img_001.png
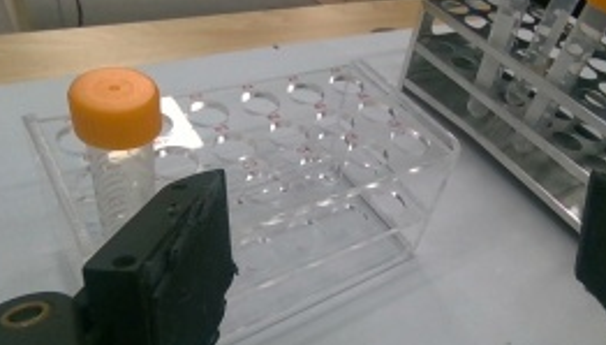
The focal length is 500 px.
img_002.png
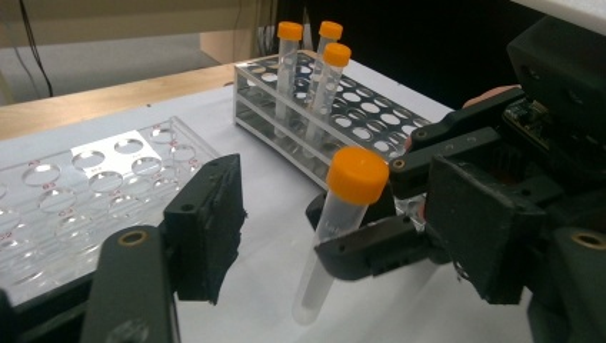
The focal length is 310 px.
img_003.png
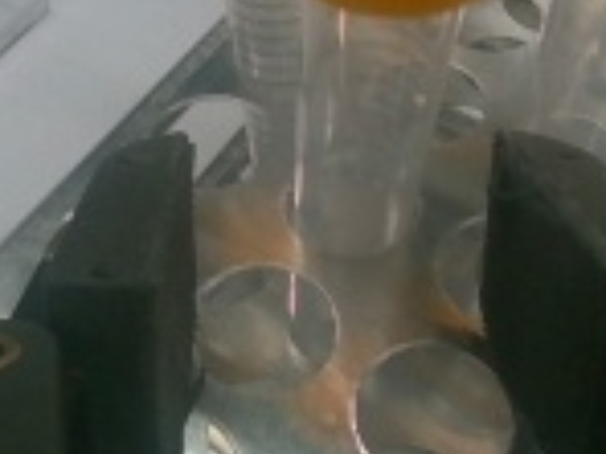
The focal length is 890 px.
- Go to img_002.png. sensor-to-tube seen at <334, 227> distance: 12.1 cm
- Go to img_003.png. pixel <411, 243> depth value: 12.0 cm
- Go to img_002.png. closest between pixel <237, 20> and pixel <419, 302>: Pixel <419, 302>
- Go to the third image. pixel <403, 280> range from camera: 11.7 cm
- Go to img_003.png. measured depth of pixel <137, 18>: 26.0 cm
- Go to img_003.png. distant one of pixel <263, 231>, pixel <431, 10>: Pixel <263, 231>
